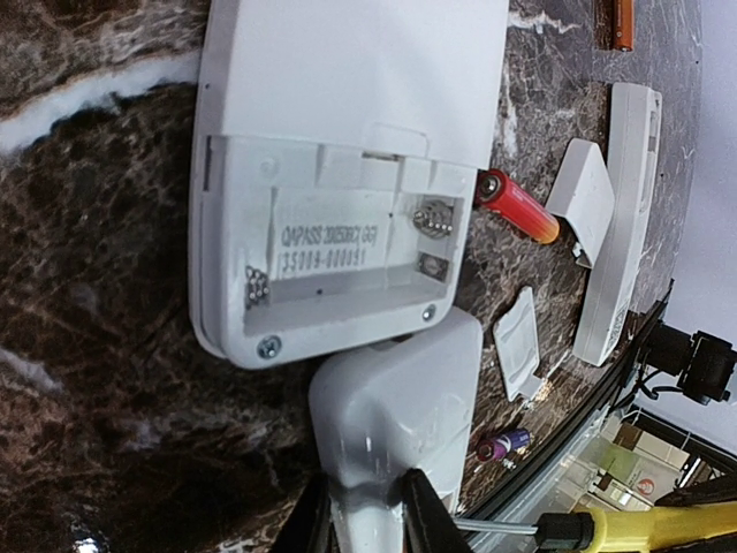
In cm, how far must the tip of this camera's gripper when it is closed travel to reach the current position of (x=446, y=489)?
3.1

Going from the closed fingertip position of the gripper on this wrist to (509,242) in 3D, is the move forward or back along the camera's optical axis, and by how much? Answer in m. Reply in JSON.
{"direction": "forward", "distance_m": 0.028}

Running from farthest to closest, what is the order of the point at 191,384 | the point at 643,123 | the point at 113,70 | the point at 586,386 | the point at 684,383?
the point at 684,383 > the point at 586,386 > the point at 643,123 > the point at 191,384 > the point at 113,70

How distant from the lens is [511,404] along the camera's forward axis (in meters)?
0.170

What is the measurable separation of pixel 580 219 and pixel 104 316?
0.148 m

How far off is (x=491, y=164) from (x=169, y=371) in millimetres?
93

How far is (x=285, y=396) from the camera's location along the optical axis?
0.271 feet

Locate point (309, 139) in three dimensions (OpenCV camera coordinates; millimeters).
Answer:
(-6, -18, 49)

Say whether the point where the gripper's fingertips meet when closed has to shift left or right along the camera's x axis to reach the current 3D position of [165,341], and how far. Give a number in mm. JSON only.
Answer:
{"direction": "left", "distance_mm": 36}

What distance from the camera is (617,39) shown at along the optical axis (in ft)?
0.433

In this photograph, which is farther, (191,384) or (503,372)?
(503,372)

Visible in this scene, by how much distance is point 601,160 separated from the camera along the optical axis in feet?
0.431

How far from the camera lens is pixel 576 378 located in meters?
0.239

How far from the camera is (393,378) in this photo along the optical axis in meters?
0.080

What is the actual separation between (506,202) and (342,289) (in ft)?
0.168

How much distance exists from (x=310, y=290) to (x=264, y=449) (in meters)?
0.042

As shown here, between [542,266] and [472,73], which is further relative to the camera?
[542,266]

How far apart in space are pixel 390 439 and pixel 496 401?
9.1 centimetres

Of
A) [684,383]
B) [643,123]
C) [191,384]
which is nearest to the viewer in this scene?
[191,384]

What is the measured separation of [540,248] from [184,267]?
0.122m

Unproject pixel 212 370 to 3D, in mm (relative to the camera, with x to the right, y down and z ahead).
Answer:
(-27, 17, 69)

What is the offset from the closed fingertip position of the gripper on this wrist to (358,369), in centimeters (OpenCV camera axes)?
(-0.2, -3.6, -1.4)

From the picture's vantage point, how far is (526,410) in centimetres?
18.8

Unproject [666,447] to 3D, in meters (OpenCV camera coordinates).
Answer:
(0.615, 0.339, 0.572)

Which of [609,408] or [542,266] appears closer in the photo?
[542,266]

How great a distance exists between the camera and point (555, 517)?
0.348 feet

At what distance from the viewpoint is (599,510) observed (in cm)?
10.3
